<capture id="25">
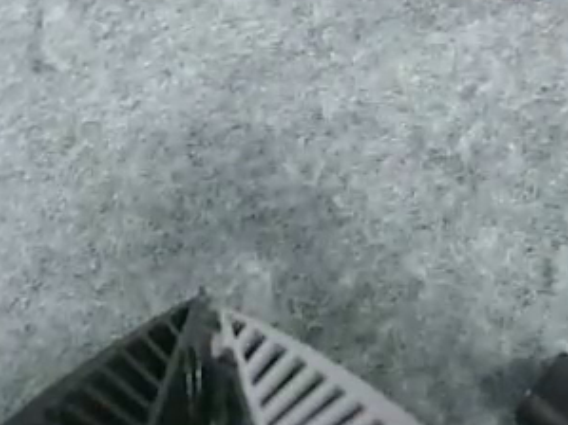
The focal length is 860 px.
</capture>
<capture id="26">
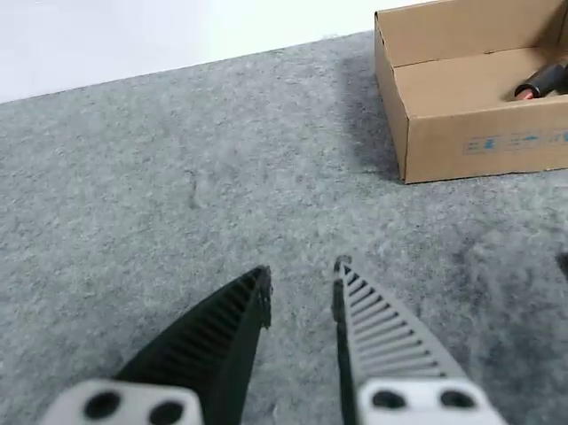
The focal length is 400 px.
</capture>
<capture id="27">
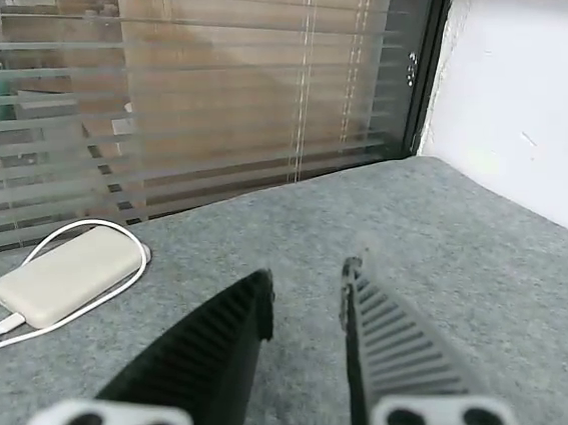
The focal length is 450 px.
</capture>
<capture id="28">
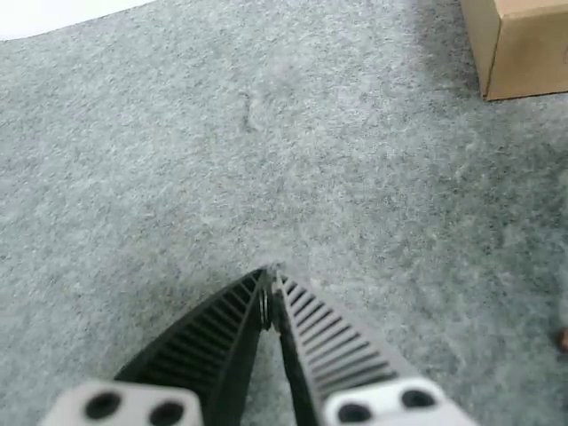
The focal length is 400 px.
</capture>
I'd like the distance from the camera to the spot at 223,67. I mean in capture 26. 416 mm
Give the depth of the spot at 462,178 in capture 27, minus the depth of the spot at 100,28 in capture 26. 174 mm
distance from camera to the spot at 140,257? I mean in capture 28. 236 mm
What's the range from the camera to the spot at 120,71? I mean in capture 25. 258 mm
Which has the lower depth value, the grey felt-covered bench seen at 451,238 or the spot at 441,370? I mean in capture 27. the spot at 441,370
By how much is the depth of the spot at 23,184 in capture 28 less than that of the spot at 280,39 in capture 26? 114 mm
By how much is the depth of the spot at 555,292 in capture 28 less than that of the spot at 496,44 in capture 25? 70 mm
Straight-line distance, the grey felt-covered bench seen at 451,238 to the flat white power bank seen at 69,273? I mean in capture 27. 351 mm
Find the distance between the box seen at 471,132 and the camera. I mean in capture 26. 227 mm
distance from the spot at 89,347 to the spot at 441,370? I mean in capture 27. 282 mm
